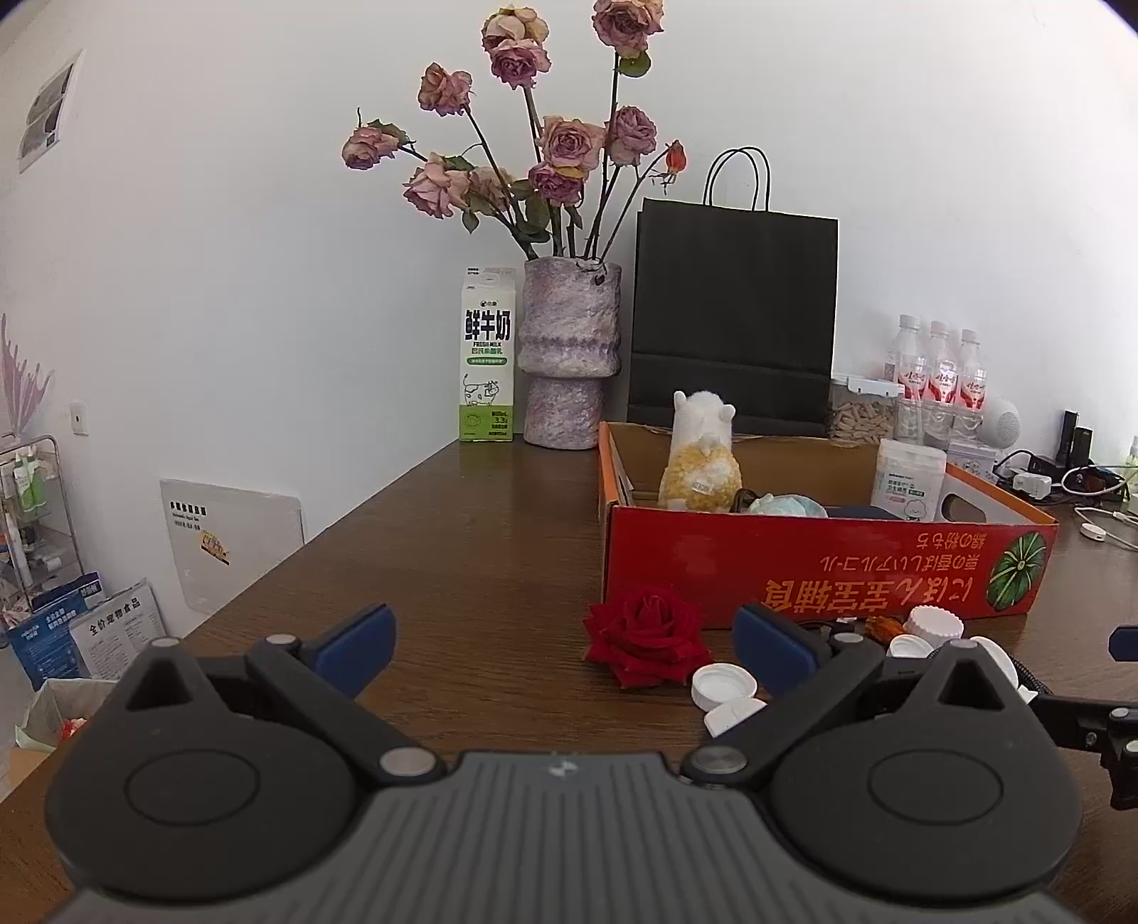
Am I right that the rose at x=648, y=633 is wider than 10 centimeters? Nope.
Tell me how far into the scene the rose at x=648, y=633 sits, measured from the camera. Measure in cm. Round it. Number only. 23
